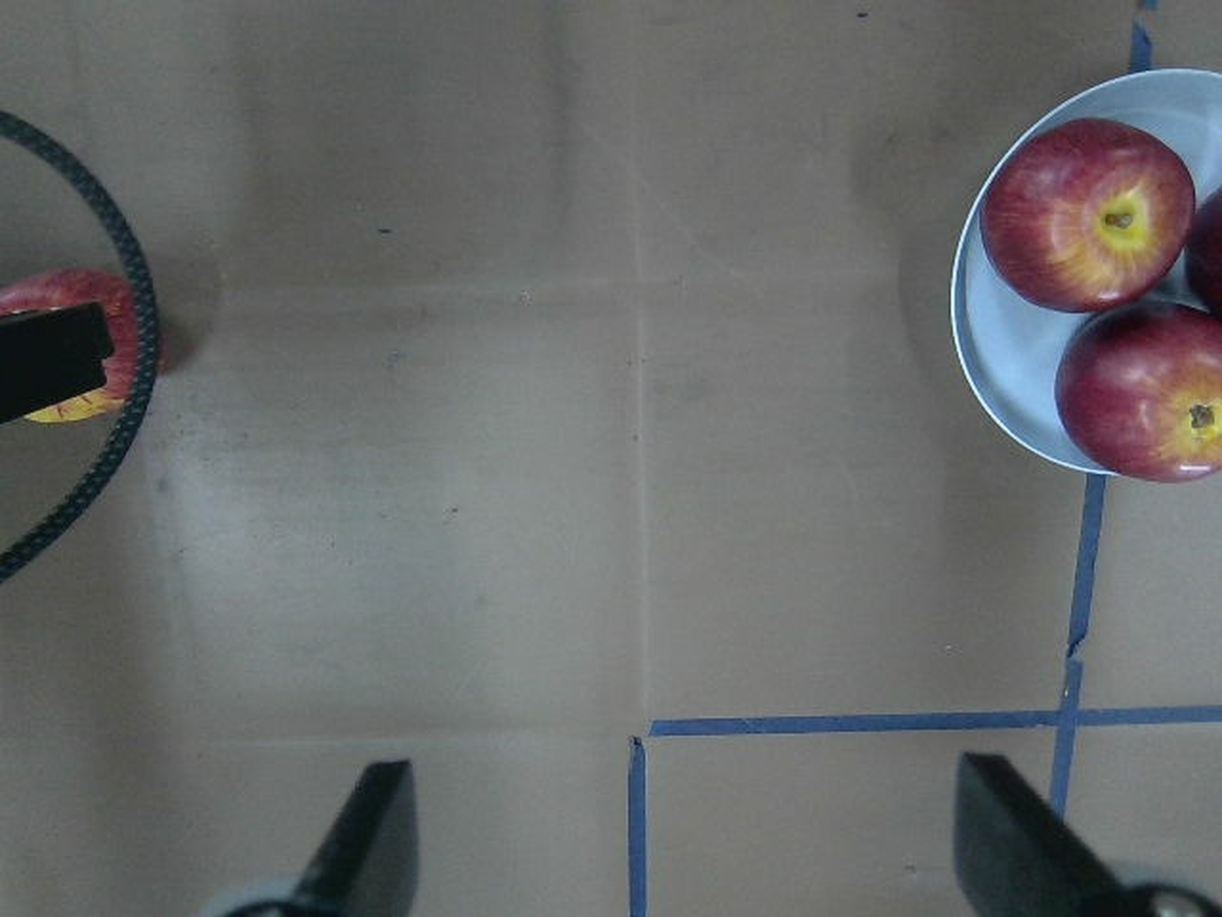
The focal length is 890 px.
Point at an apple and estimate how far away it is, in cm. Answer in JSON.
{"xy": [1093, 201], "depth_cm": 35.1}
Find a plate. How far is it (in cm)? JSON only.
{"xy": [1012, 342], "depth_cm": 43.1}
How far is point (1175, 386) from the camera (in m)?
0.37
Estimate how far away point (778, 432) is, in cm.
44.6
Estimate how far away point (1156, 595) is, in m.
0.47
